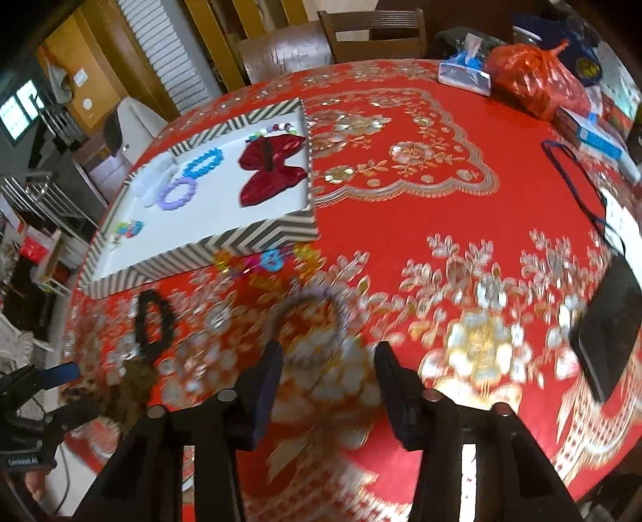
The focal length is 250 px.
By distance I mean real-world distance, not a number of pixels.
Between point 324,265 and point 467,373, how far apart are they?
0.412 feet

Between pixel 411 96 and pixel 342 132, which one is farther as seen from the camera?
pixel 411 96

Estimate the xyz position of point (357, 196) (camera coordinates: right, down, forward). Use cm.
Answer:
(3.0, -7.8, 20.7)

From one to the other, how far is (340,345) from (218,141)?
1.090 ft

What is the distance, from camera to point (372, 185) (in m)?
0.210

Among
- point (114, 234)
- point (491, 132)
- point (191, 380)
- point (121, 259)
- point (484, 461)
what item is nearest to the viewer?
point (484, 461)

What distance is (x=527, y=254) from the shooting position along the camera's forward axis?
151 millimetres

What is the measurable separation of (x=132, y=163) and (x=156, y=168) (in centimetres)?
73.7

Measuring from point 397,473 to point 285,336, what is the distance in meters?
0.117

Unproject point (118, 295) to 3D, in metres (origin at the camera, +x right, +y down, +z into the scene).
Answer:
(-0.251, 0.012, 0.226)

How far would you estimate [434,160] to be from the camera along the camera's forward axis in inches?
8.33

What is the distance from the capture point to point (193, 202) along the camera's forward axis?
0.838 feet

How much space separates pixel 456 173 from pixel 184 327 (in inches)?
11.34

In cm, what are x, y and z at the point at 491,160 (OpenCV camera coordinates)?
(18.5, -13.7, 20.1)

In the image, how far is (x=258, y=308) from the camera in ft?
0.584

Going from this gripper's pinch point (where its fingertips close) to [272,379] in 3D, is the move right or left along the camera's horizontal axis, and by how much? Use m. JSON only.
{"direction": "left", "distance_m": 0.023}

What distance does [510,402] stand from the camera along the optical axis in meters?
0.112

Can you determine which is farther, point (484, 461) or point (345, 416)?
point (345, 416)

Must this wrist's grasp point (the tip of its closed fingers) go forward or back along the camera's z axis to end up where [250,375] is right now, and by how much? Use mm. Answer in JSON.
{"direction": "back", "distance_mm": 37}

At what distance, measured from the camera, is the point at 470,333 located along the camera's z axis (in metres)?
0.139

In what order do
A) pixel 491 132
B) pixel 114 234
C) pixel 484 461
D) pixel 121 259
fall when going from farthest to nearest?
1. pixel 114 234
2. pixel 121 259
3. pixel 491 132
4. pixel 484 461

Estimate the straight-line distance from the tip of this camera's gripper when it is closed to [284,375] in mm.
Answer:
43

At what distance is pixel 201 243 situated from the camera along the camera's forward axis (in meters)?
0.171

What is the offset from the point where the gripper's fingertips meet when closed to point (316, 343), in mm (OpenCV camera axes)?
(-6, 1, 29)

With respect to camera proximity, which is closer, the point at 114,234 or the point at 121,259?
the point at 121,259

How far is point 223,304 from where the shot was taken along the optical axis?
0.186 meters

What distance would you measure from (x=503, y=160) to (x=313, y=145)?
8.82 inches
